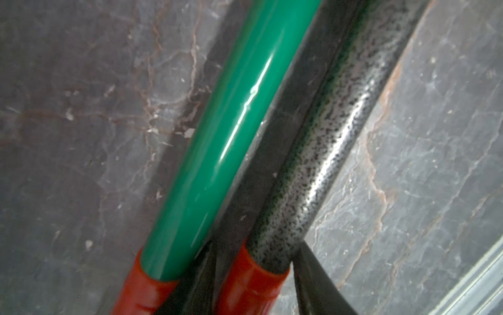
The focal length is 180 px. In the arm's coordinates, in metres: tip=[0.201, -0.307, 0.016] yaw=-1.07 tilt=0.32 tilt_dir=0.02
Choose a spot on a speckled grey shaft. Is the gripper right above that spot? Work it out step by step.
Speckled grey shaft: at (372, 45)
Going straight down, the gripper lands at: (253, 253)
Error right in the picture ≈ 0.041 m
Error up in the picture ≈ 0.092 m
Picture right, in the arm's axes = (cos(yaw), sin(yaw)) = (cos(-1.07), sin(-1.07)) = (0.480, -0.877)
Picture up, in the arm's axes = (-sin(yaw), cos(yaw)) = (0.877, 0.480)
Move = error right × picture right + error up × picture up = 0.041 × (0.480, -0.877) + 0.092 × (0.877, 0.480) = (0.100, 0.008) m
Target = tip + move = (0.201, -0.307) + (0.100, 0.008) = (0.301, -0.299) m
Distance to move = √(0.100² + 0.008²) = 0.100 m
Lined up (within 0.02 m)? 0.100 ≥ 0.02, so no
